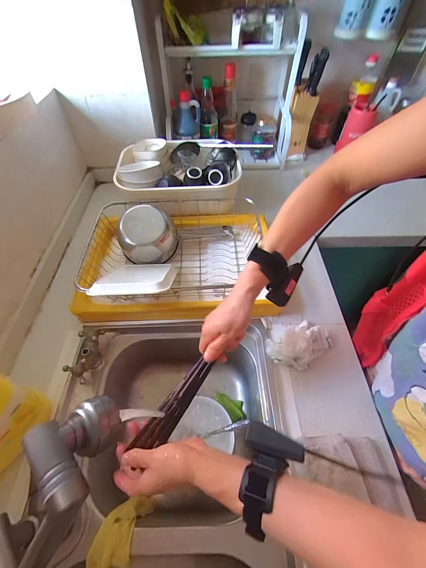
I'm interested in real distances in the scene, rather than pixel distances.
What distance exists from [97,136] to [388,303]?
0.911m

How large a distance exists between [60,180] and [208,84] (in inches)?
21.20

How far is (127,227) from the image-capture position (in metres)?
0.564

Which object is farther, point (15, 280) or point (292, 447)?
point (15, 280)

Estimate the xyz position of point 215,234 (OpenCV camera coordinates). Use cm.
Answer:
(0.7, -13.0, 67.6)

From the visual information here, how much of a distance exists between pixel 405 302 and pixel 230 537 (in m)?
0.414

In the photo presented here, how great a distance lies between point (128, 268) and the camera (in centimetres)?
59.1

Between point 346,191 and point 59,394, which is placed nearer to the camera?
point 346,191

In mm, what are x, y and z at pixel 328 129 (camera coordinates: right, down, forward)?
(431, -575, 960)

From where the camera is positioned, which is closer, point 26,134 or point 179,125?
point 26,134

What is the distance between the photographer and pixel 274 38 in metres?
0.734

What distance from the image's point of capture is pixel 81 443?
222 mm

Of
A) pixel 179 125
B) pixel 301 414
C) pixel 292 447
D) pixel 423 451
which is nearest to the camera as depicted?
pixel 292 447

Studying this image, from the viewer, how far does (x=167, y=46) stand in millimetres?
742

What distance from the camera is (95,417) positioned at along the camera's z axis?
0.231 metres

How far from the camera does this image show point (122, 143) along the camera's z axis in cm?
84.8

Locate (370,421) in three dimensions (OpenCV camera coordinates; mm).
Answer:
(266, 233, 436)

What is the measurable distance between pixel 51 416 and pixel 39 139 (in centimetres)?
63.0

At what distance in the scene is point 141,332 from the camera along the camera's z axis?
1.831ft

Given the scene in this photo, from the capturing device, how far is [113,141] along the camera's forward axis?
2.744ft

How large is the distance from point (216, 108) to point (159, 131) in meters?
0.220

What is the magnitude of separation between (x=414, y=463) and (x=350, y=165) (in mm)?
438

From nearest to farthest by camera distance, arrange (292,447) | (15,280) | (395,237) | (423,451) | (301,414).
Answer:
(292,447) < (423,451) < (301,414) < (15,280) < (395,237)
